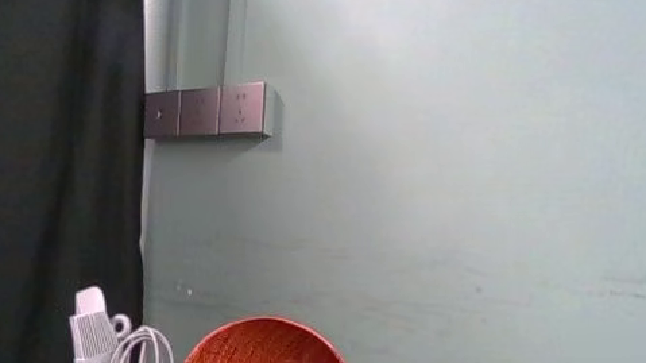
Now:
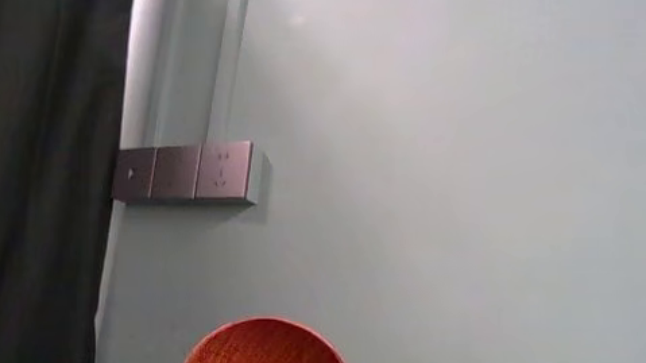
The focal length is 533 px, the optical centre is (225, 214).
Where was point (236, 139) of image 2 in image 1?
[251, 79]
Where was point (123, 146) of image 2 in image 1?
[149, 91]
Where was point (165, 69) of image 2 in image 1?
[179, 15]
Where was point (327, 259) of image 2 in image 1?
[333, 179]
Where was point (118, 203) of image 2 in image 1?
[149, 140]
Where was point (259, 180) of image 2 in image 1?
[273, 115]
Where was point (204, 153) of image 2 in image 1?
[223, 94]
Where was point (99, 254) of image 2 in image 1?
[138, 186]
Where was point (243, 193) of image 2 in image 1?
[260, 128]
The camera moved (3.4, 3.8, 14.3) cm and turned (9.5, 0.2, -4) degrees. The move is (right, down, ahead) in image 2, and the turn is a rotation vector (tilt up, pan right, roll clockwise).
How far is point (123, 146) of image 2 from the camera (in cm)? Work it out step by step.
Match in image 1: (149, 91)
Lens distortion: small
With the camera's turn undone = (149, 91) rotated by (-9.5, -0.2, 4) degrees = (155, 176)
Disparity in x = 155 - 123 = 32 px
Pixels from centre = 155 - 225 = -70 px
Depth = (focal length * move right - pixels from centre * move ahead) / disparity = (533 * 3.4 - (-70) * 14.3) / 32 = (1812.2 - (-1001)) / 32 = 2813.2 / 32 = 87.9 cm
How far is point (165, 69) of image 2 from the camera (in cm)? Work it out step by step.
Match in image 1: (179, 15)
Lens distortion: small
With the camera's turn undone = (179, 15) rotated by (-9.5, -0.2, 4) degrees = (190, 108)
Disparity in y = 108 - 69 = 39 px
Pixels from centre = 108 - 214 = -106 px
Depth = (focal length * move down - pixels from centre * move ahead) / disparity = (533 * 3.8 - (-106) * 14.3) / 39 = (2025.4 - (-1515.8)) / 39 = 3541.2 / 39 = 90.8 cm
